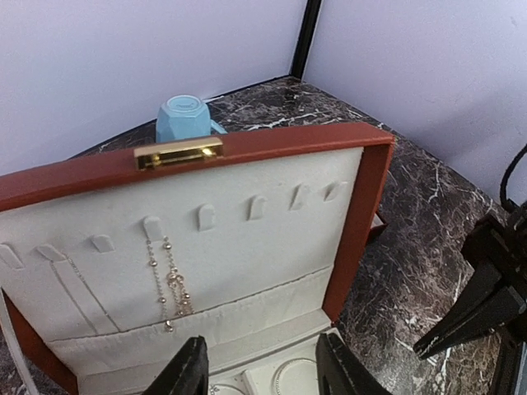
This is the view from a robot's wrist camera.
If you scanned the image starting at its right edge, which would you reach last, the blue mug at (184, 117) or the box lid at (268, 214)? the blue mug
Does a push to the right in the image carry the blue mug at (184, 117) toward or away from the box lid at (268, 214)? toward
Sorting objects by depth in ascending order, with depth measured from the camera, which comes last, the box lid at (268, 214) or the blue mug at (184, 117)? the blue mug
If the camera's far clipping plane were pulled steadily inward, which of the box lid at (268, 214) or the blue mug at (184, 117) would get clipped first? the blue mug
